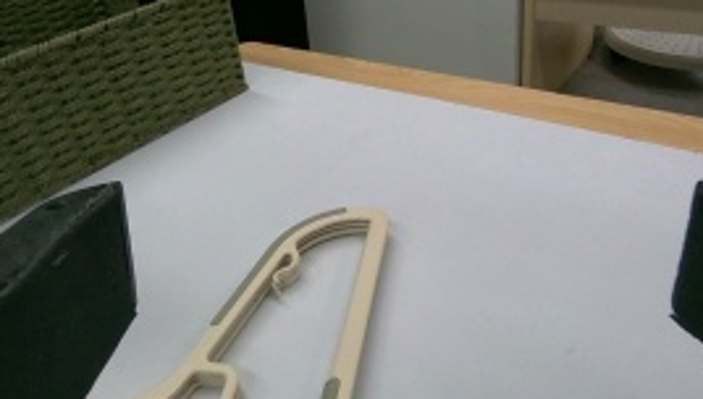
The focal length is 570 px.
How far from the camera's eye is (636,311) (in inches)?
12.05

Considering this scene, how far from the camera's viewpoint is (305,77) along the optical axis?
0.62 metres

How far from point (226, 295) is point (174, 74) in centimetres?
27.0

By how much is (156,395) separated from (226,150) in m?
0.26

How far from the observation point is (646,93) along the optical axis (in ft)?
5.61

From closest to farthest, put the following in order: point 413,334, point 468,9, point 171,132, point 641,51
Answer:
1. point 413,334
2. point 171,132
3. point 468,9
4. point 641,51

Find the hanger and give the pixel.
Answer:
(321, 284)

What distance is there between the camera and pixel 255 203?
1.428 ft

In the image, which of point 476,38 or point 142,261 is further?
point 476,38

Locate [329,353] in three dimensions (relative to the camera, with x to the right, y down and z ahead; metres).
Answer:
(-0.012, 0.082, 0.311)

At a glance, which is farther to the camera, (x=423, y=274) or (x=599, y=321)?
(x=423, y=274)

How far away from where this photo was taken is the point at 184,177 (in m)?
0.48

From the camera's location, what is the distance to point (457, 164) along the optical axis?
44.5 cm

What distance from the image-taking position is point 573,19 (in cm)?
145.4

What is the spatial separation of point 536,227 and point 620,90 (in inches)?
62.79

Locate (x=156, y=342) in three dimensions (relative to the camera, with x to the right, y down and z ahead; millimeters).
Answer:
(-112, 82, 332)

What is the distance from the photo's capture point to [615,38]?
1.82 metres

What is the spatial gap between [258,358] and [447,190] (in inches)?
7.26
